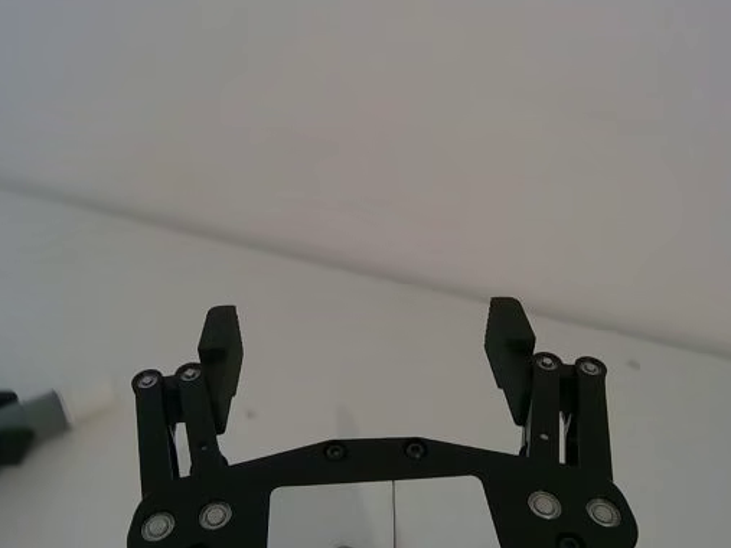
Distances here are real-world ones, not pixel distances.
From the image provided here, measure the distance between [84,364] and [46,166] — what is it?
0.808 ft

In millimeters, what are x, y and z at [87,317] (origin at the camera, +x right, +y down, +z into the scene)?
(-219, 35, 436)

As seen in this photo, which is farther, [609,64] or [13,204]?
[13,204]

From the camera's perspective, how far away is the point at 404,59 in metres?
0.401

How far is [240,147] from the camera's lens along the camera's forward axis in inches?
18.66

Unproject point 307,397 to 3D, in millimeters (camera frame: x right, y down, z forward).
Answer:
(-41, 87, 401)

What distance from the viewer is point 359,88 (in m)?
0.421

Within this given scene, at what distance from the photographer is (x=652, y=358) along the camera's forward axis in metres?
0.456

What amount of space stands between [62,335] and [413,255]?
28.8 cm

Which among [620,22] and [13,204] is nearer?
[620,22]

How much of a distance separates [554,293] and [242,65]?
315 mm

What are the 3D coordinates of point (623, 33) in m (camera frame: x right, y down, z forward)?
(0.164, -0.153, 0.362)

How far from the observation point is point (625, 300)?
1.554ft

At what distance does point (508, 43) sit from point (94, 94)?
0.344 m

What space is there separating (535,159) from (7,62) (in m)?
0.455

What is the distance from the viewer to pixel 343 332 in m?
0.458

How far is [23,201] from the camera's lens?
559 millimetres

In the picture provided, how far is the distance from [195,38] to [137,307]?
0.714ft

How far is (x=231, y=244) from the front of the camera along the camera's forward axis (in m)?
0.533

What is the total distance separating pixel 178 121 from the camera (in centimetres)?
47.3

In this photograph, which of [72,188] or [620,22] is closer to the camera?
[620,22]
